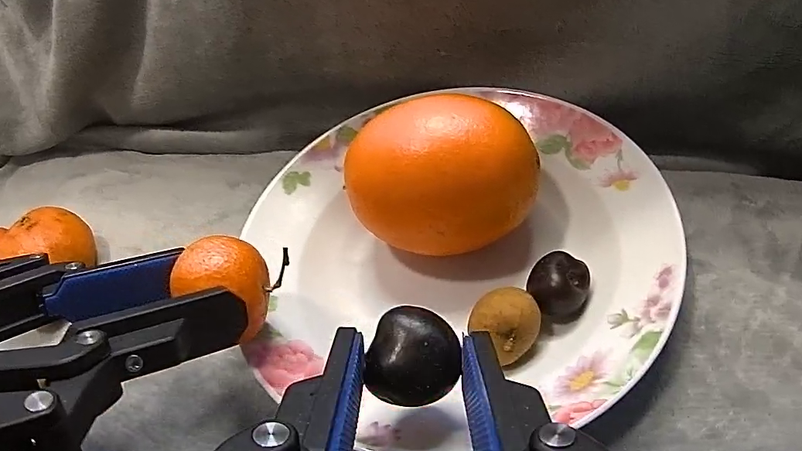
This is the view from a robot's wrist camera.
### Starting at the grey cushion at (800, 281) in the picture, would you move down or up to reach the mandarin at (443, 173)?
Up.

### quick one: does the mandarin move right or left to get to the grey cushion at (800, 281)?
Right.

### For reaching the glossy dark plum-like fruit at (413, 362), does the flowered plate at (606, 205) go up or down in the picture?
Down.

